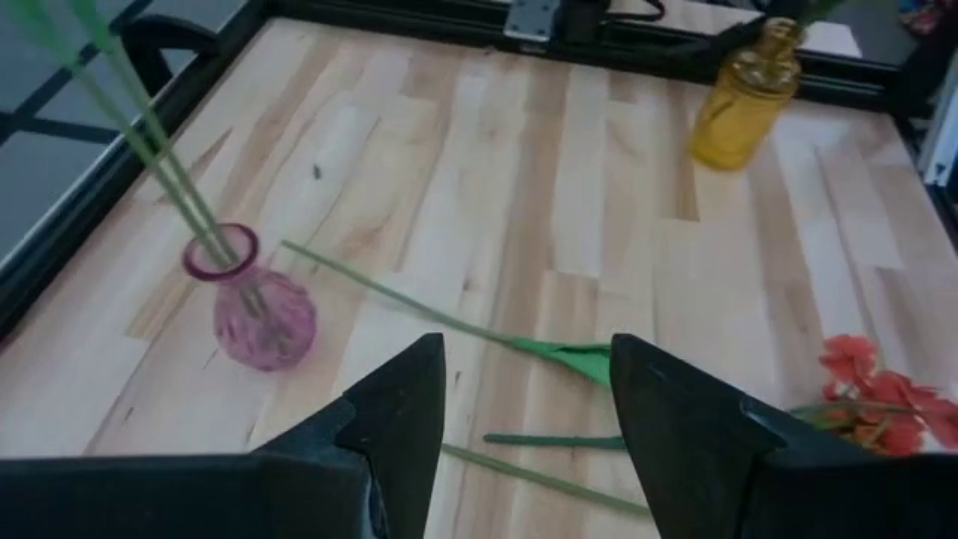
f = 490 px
<question>If the left half of the photo were blacked out, could you still see the pink vase near x=256, y=306?</question>
<answer>no</answer>
<question>Is it true or false that the yellow vase near x=744, y=98 lies on the side of the pink vase near x=256, y=306 opposite the left?</question>
<answer>true</answer>
<question>Would the pink vase near x=256, y=306 need a longer hook than the yellow vase near x=744, y=98 to pull it in to the camera?</question>
<answer>no</answer>
<question>With x growing to the right, is centre_x minus the yellow vase near x=744, y=98's x greater than zero?</question>
<answer>no</answer>
